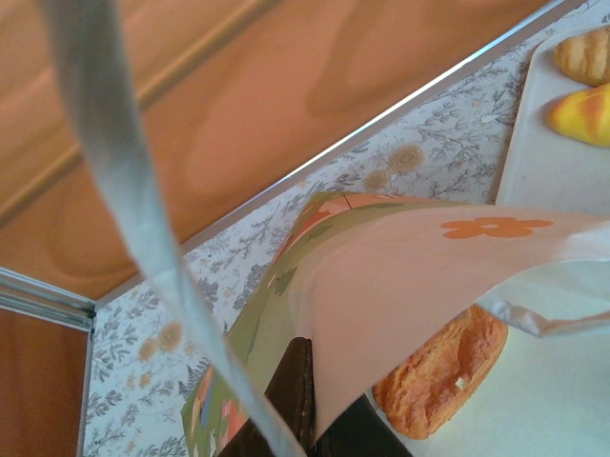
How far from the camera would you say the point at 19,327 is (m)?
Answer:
approx. 0.535 metres
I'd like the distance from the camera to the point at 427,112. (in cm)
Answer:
approx. 43.2 centimetres
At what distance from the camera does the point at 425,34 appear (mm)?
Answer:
approx. 430 millimetres
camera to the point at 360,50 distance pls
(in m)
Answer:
approx. 0.426 metres
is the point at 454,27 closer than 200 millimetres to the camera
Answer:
no
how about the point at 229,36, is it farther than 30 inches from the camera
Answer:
no
